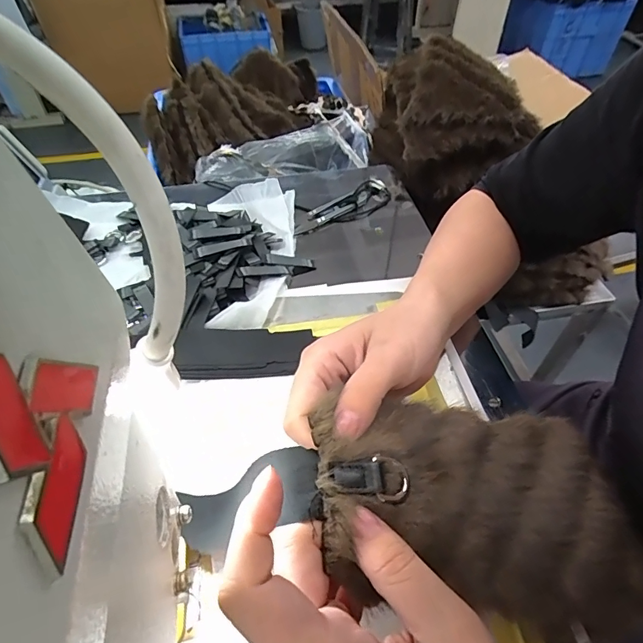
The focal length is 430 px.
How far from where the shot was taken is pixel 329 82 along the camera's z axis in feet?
2.938

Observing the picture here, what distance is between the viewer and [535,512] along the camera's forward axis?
226mm

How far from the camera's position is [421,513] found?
0.564 feet

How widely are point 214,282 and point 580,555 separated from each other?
30.2cm

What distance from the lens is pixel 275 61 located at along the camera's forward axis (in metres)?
0.728

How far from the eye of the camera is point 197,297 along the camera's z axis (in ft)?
1.138

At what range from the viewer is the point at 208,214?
1.387ft

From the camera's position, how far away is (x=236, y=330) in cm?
33.5

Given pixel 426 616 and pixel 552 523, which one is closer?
pixel 426 616

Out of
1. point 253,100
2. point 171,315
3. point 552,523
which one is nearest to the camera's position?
point 171,315

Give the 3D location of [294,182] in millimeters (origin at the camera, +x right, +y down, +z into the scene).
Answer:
(-31, -161, 491)

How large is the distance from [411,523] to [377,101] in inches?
23.16

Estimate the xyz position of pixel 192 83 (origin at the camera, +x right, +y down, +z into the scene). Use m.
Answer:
(-0.208, -0.384, 0.687)

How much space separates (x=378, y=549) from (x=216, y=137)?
0.652m

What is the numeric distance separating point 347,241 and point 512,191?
154mm

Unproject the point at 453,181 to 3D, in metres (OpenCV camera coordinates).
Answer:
(0.154, -0.163, 0.497)

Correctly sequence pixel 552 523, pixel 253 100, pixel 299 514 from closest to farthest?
1. pixel 299 514
2. pixel 552 523
3. pixel 253 100

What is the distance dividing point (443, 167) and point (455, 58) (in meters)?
0.145

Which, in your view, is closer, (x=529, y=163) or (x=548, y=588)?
(x=548, y=588)

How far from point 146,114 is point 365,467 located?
2.145 ft

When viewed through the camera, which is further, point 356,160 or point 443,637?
point 356,160

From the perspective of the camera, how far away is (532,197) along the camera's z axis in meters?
0.322

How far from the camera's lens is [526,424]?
268 millimetres
